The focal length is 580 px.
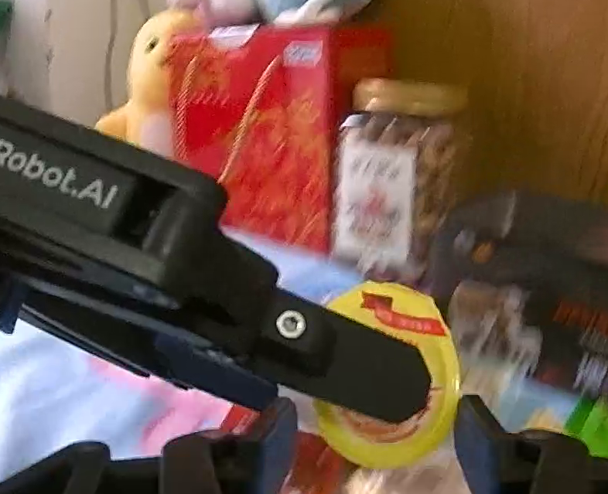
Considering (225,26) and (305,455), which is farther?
(225,26)

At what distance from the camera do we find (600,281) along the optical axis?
0.26 metres

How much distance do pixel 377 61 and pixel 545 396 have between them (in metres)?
0.32

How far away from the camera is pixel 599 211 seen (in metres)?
0.36

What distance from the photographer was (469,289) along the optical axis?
311 millimetres

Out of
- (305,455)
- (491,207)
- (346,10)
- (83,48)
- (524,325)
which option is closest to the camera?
(305,455)

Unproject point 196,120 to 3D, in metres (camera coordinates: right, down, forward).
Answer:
(-0.105, -0.122, 0.543)

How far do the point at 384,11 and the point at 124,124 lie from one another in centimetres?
31.5

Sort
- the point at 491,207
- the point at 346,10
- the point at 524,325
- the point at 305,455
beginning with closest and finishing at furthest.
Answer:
the point at 305,455, the point at 524,325, the point at 491,207, the point at 346,10

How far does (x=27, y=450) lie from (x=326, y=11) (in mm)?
383

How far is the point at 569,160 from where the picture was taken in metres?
0.45

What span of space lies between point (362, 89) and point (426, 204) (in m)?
0.10

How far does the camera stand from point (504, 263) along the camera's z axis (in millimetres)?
293

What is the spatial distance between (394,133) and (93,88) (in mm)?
575

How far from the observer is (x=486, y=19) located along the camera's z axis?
0.46 meters

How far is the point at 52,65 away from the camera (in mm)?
751

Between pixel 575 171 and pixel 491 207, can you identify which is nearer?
pixel 491 207

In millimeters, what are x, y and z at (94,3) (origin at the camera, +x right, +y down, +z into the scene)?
(-317, -359, 763)

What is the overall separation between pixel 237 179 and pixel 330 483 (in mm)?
358

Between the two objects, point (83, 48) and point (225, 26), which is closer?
point (225, 26)

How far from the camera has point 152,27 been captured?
1.958 ft

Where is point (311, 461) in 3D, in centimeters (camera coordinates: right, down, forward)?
(0.2, 8.8, 22.5)

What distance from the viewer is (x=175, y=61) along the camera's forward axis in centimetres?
54.4
